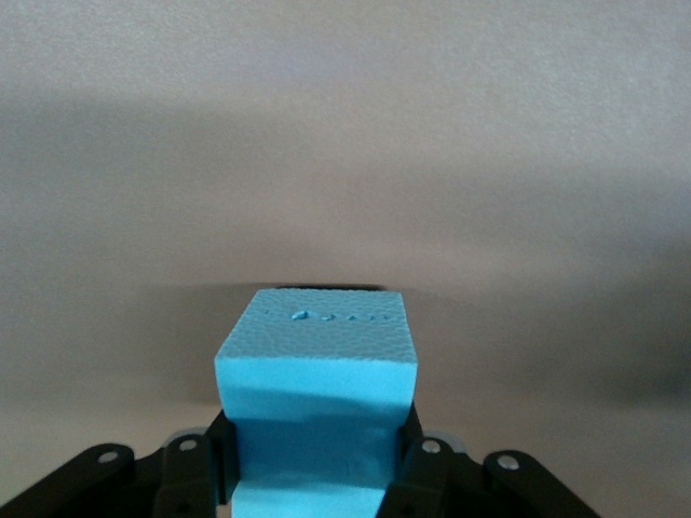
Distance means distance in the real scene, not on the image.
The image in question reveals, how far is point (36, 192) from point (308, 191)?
4.30 inches

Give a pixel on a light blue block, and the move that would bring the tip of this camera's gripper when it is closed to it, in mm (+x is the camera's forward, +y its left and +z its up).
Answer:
(317, 362), offset (-45, -2, 34)

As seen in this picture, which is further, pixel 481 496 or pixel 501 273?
pixel 501 273

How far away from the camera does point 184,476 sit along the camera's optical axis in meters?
0.10

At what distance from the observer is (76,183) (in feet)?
0.54

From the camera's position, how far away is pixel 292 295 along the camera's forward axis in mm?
164

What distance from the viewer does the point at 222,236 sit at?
17.4 centimetres

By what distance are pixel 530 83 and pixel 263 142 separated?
102 mm

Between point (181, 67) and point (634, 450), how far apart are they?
277mm

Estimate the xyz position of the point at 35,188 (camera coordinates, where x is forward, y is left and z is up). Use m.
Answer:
(0.166, 0.126, 0.030)

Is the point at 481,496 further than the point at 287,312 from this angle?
No

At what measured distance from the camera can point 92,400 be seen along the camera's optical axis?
202 millimetres

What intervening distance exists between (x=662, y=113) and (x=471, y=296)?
0.329 ft

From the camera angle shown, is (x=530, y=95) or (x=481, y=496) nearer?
(x=481, y=496)

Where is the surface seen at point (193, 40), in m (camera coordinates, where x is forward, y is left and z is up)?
(0.148, 0.055, 0.080)

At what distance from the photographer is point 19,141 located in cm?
16.0

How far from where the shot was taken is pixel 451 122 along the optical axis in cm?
15.8

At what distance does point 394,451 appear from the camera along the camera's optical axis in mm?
129
